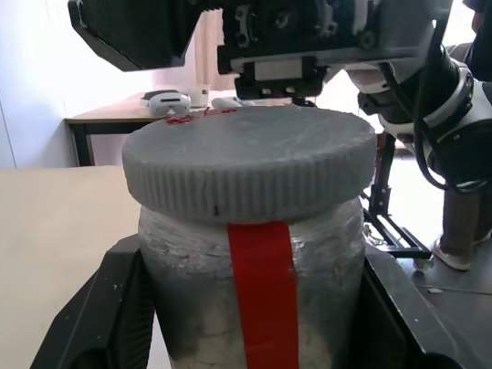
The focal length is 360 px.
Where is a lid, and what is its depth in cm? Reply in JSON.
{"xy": [247, 163], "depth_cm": 5.5}
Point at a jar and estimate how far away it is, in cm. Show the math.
Pixel: (261, 365)
Opposite edges: (147, 271), (361, 271)
Span in pixels = 361 − 147 = 214 px
Real span ≈ 4.2 cm
Depth = focal length × real span ÷ span in pixels = 360 × 4.2 ÷ 214 = 7.1 cm
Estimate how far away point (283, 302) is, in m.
0.062
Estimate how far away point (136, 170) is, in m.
0.064
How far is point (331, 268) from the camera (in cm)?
6.3
